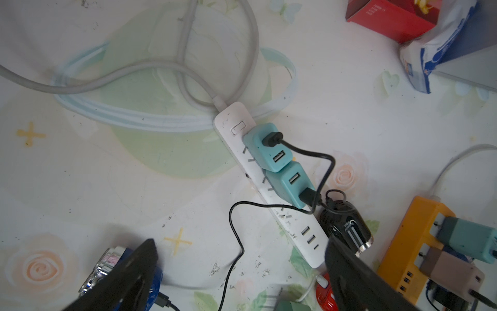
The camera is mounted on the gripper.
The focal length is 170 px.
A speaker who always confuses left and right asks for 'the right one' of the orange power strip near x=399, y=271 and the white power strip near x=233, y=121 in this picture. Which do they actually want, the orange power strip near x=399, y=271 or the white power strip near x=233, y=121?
The white power strip
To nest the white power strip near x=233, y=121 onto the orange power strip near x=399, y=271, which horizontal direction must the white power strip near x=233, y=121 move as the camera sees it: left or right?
Right
